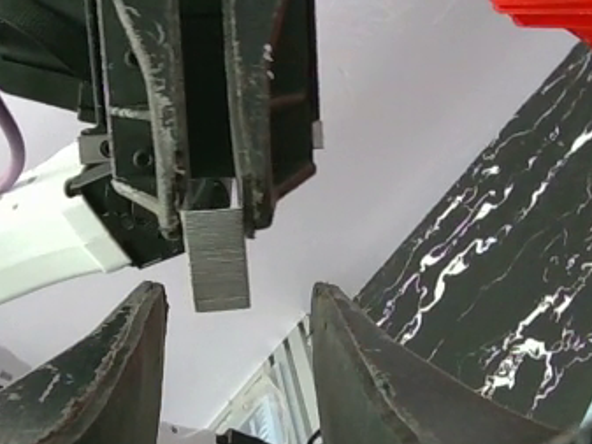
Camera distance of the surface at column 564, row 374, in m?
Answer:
0.501 metres
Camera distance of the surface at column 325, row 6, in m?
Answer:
0.682 metres
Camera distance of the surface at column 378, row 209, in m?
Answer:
0.790 metres
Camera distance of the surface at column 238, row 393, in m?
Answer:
0.879 metres
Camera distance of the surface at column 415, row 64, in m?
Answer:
0.720 metres
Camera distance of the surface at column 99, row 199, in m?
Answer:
0.323 metres
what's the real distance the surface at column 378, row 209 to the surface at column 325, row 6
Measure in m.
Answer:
0.236 metres
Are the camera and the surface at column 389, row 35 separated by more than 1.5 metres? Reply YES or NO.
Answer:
NO
